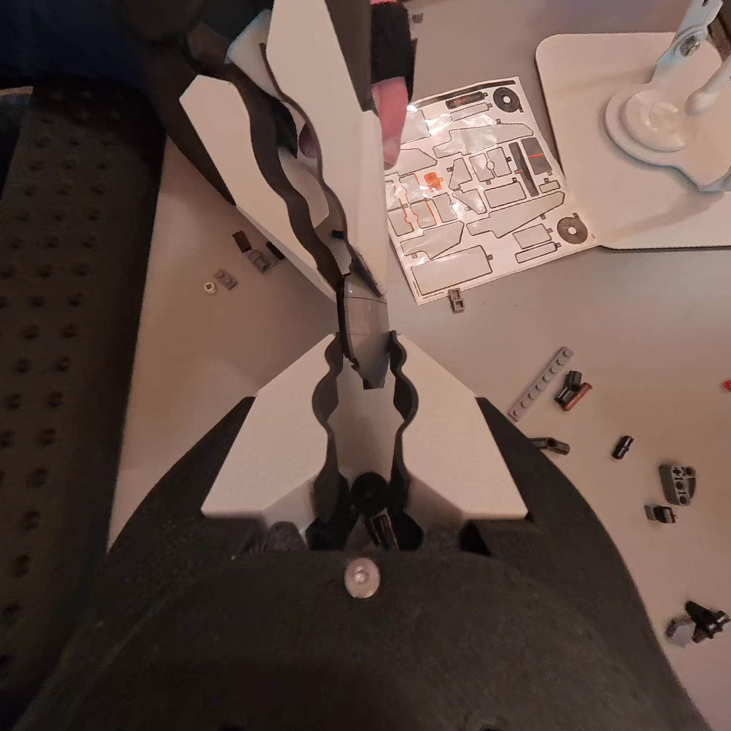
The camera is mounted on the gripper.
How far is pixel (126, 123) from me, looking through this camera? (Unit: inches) 9.3 inches.
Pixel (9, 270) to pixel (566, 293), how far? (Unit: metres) 0.380 metres.
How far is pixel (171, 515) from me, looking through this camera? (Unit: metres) 0.062 metres.
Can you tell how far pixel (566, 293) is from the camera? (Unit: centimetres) 22.4 centimetres.
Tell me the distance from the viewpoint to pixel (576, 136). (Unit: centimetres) 25.6 centimetres.
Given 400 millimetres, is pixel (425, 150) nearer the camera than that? Yes.
